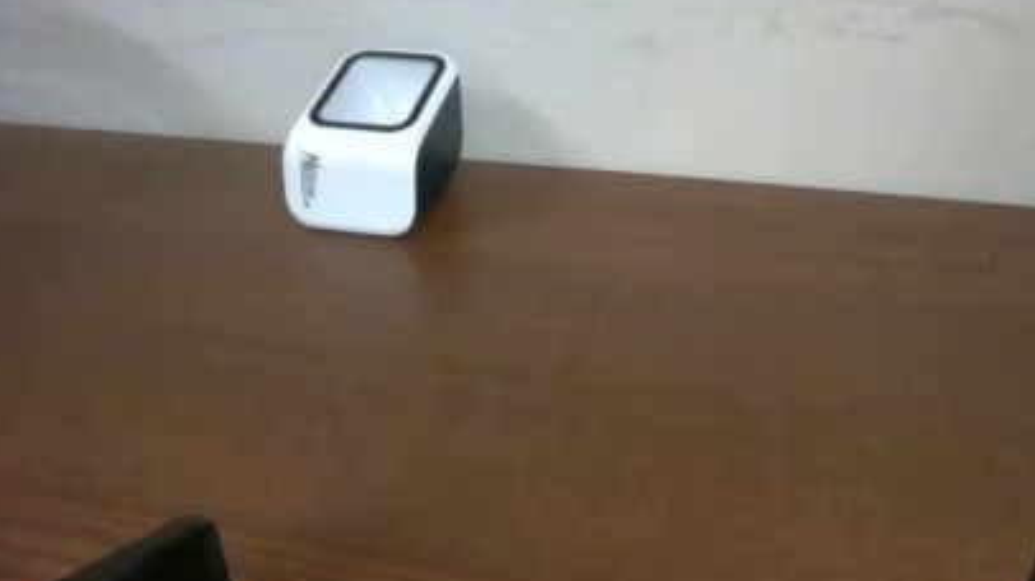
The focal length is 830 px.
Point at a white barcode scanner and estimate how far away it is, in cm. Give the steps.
Location: (373, 143)
Opposite edges: (286, 142), (460, 142)
Span in pixels = 460 - 286 = 174 px
True span ≈ 11.6 cm
Distance = focal length × true span / span in pixels = 830 × 11.6 / 174 = 55.3 cm
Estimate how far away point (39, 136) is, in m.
0.68
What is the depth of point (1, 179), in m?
0.60
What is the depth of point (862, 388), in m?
0.41
